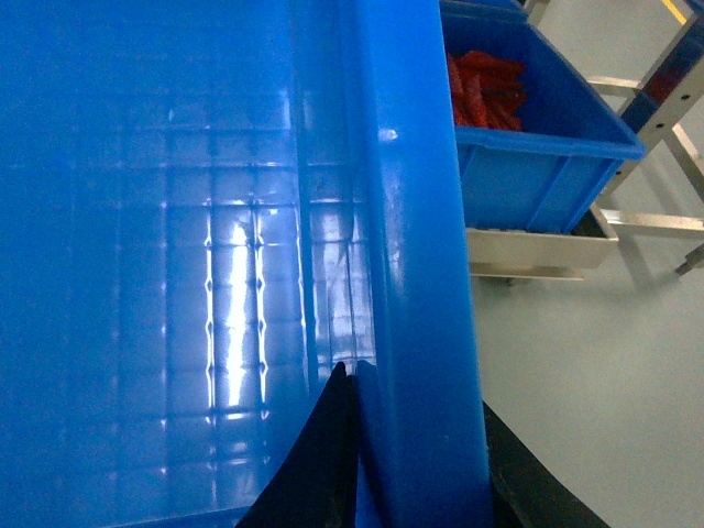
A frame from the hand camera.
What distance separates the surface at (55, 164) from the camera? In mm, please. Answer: I'd estimate 222 mm.
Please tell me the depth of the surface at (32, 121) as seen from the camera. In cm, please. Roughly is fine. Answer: Estimated at 22 cm.
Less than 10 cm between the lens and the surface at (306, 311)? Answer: No.
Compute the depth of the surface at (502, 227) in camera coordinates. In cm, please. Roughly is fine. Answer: Around 71 cm.
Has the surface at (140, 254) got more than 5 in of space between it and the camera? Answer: Yes.
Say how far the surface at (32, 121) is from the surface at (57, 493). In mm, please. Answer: About 179 mm, straight-line.
